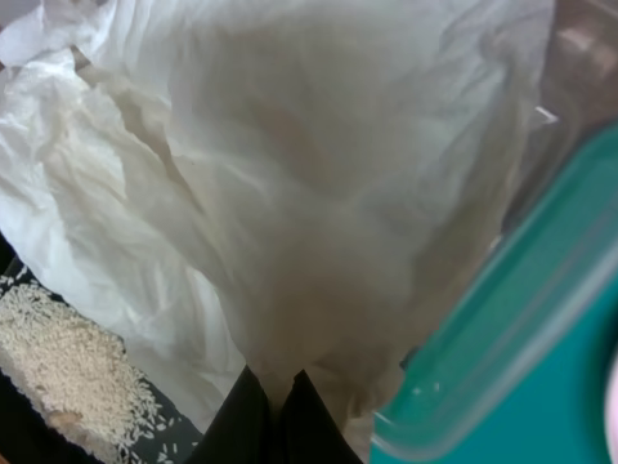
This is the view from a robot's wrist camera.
[request] Guess how far the teal tray near [532, 258] is from the lens.
[reply] 24.8 centimetres
[request] Along the viewing direction, how far away is the surface at [28, 325]?
[reply] 29.8 centimetres
[request] Is distance camera to the surface at [492, 425] smaller than 60 centimetres? Reply YES or NO.
[reply] YES
